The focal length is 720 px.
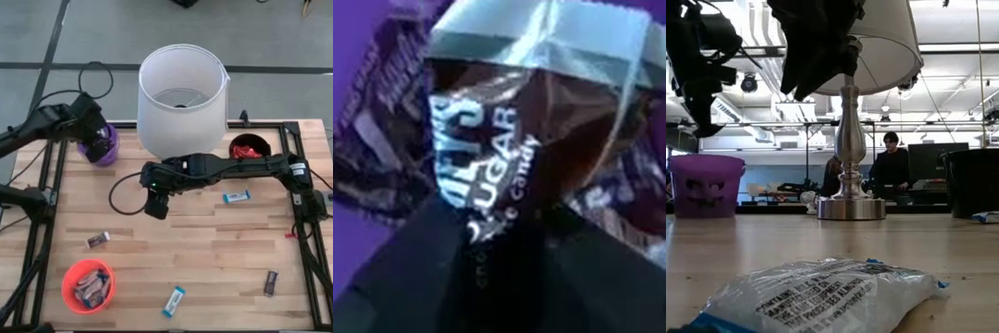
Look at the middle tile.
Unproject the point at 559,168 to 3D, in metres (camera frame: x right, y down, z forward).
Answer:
(0.007, 0.000, 0.095)

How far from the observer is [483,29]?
0.316 feet

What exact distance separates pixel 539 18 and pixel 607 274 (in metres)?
0.04

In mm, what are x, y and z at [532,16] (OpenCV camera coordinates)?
(4, -20, 96)

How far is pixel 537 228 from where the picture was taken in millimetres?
97

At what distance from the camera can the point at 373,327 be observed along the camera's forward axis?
66mm

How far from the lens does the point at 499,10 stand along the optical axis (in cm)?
9.7

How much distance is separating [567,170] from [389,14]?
151 mm

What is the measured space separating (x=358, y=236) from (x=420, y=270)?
0.15 meters

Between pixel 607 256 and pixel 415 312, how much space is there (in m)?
0.03

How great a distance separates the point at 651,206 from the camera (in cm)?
19.6

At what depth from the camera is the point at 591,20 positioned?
0.313 ft

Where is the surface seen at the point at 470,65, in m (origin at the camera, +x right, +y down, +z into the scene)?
(-0.004, -0.014, 0.095)

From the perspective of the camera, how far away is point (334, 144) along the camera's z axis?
229mm

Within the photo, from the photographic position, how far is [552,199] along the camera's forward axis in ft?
0.32

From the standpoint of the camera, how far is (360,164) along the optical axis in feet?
0.75
